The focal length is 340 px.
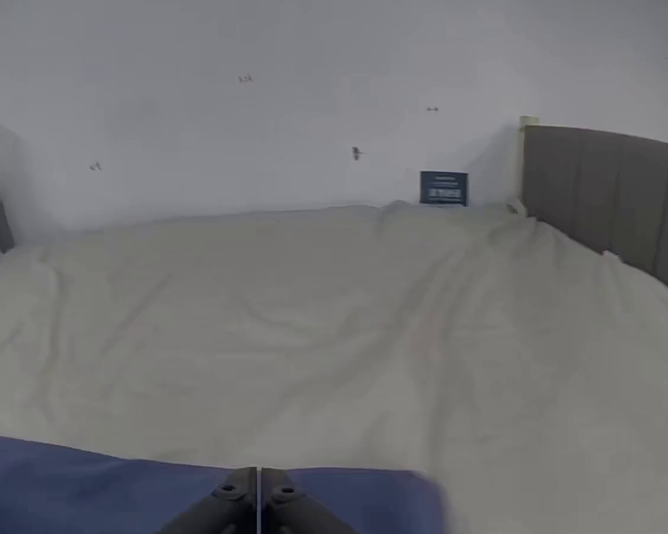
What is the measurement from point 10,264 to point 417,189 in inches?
55.92

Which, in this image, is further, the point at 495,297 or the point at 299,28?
the point at 299,28

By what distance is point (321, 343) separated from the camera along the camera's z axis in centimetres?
38.1

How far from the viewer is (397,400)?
0.297 metres

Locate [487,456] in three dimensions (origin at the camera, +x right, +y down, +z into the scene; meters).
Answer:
(0.136, 0.146, 0.236)

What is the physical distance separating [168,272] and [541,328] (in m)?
0.624

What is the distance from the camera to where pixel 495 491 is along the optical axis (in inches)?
8.03

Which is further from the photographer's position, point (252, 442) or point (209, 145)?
point (209, 145)

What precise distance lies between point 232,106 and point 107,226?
0.696 meters

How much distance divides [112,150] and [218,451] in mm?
1261

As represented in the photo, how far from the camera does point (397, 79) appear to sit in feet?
3.423

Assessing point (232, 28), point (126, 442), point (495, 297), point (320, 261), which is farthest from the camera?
point (232, 28)

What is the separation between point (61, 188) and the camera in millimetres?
1083

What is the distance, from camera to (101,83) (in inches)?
37.71

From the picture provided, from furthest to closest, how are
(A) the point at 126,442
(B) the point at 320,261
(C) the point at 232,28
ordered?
(C) the point at 232,28 → (B) the point at 320,261 → (A) the point at 126,442

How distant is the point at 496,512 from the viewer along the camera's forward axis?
187 mm

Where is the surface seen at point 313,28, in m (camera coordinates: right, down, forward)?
(-0.020, -0.802, 0.969)

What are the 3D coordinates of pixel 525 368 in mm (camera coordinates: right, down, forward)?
(220, 101, 334)

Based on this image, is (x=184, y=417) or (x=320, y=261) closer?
(x=184, y=417)

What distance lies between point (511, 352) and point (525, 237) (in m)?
0.474

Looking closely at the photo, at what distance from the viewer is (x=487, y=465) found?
0.744 feet

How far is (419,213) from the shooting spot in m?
0.976

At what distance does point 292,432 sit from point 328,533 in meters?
0.219
